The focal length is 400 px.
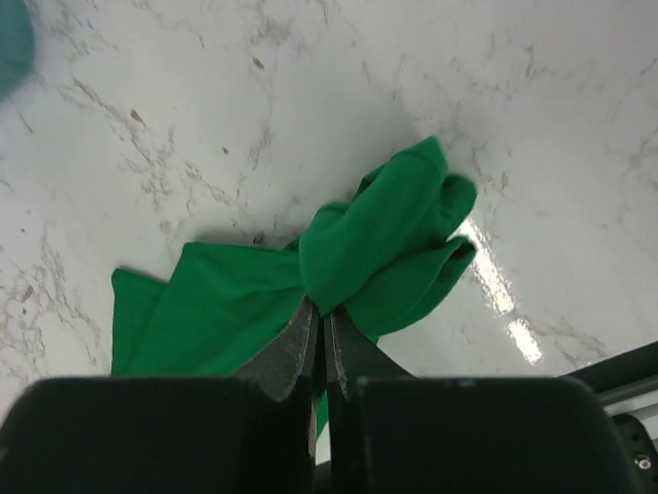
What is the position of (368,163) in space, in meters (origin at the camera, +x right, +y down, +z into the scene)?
(0.035, -0.072, 0.340)

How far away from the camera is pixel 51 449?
30 mm

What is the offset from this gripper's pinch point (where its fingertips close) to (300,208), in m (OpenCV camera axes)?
(-0.022, -0.056, 0.209)

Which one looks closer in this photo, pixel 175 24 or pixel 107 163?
pixel 175 24

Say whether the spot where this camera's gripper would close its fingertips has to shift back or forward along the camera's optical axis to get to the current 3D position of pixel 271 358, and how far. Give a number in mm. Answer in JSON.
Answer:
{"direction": "back", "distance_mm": 61}

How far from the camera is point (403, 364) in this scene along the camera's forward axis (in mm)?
366

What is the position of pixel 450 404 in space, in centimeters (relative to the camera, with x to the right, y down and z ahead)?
(1.0, 1.3, 3.2)

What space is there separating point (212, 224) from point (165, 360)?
139mm

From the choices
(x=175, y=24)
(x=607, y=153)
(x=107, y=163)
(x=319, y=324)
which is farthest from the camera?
(x=107, y=163)

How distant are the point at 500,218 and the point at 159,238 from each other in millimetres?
312

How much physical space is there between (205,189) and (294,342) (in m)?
0.305

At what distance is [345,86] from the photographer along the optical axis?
0.332 meters

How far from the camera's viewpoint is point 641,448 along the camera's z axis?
1.075ft

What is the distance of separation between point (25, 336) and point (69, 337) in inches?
2.34

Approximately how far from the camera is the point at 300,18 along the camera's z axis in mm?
329

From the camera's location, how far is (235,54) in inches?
13.58

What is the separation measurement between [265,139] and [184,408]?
341 millimetres

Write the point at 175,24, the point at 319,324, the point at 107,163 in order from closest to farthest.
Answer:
the point at 319,324, the point at 175,24, the point at 107,163

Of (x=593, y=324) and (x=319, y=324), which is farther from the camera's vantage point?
(x=593, y=324)

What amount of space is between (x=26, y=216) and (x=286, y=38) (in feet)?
1.077

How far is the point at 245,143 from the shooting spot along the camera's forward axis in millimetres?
358

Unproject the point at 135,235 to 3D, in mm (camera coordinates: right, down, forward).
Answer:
(-190, -13, 397)

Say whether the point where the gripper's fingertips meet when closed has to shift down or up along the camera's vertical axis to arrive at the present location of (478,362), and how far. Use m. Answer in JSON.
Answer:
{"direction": "down", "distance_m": 0.080}

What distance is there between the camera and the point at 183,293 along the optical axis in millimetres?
368

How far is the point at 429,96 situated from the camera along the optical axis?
321 mm

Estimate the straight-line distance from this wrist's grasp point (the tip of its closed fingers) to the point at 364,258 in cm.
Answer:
2.3
